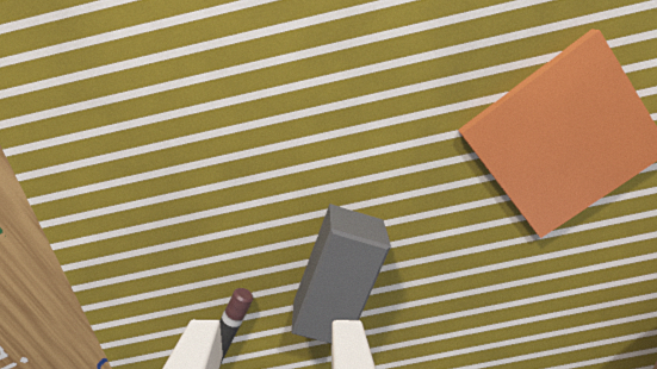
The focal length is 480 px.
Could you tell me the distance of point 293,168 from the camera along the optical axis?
0.19 m

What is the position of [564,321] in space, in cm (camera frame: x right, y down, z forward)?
(11.2, 6.5, 22.6)

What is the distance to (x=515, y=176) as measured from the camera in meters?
0.19

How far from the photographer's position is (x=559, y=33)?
0.577ft

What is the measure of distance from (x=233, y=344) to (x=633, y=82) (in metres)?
0.20

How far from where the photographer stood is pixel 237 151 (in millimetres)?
191

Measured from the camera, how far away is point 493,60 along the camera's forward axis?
179 mm

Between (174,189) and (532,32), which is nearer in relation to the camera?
(532,32)

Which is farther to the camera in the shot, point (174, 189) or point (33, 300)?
point (33, 300)

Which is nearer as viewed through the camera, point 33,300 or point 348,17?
point 348,17

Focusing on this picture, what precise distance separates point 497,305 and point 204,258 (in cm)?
13.5

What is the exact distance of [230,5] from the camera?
6.69 inches

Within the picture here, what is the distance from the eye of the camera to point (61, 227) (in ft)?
0.66

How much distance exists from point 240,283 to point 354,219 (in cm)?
6.3

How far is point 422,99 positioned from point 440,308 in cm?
9.9

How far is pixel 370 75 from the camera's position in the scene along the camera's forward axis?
18.0 centimetres

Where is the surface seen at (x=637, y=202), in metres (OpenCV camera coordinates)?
(0.132, 0.008, 0.203)
